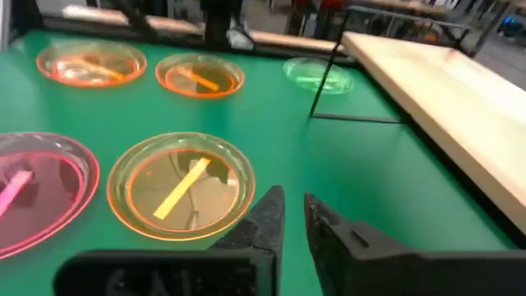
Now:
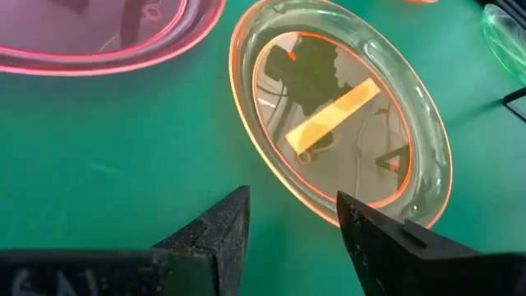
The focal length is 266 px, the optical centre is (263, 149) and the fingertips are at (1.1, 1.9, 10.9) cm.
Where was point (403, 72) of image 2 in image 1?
[216, 146]
